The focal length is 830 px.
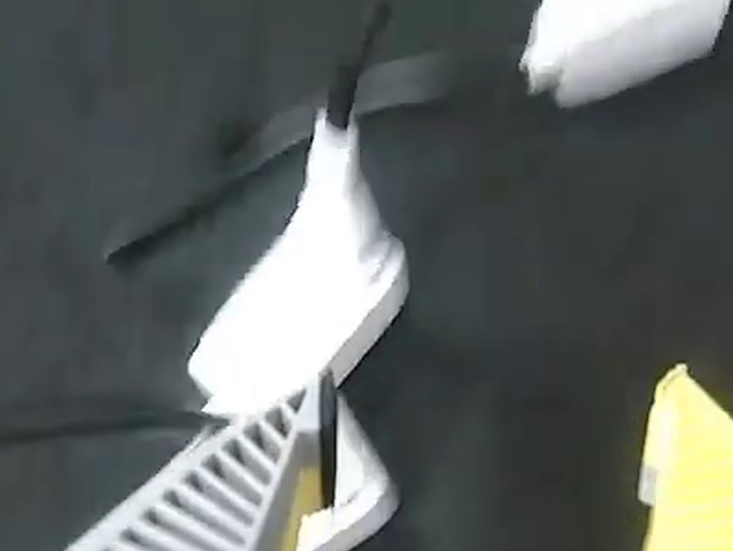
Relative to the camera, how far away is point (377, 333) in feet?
0.63

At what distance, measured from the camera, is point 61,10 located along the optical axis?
0.28m

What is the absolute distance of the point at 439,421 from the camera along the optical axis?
20.4 centimetres

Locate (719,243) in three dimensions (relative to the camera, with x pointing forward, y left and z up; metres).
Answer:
(0.215, -0.091, 0.008)

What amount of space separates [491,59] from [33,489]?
0.565 ft

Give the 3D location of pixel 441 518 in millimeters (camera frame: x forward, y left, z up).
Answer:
(195, -17, -56)

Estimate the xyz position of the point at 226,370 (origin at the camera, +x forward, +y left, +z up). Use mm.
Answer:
(189, 32, -21)

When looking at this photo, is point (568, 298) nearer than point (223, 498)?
No

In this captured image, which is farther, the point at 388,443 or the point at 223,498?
the point at 388,443

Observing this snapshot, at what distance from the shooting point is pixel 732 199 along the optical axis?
0.22 m

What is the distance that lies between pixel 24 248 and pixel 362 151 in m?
0.10

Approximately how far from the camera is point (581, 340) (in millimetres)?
209

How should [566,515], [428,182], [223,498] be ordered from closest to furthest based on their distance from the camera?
1. [223,498]
2. [566,515]
3. [428,182]

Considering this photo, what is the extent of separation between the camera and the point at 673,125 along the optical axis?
0.23 meters

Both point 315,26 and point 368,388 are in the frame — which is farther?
point 315,26

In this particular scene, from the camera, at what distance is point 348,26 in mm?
261

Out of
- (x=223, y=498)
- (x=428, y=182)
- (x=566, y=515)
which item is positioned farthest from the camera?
(x=428, y=182)

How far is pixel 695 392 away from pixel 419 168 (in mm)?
133

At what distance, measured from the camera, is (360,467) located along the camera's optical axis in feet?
0.61

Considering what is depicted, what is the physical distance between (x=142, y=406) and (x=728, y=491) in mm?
154

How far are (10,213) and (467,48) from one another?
5.69 inches

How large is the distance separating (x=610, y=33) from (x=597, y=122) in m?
0.03

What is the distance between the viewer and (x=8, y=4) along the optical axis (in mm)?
284
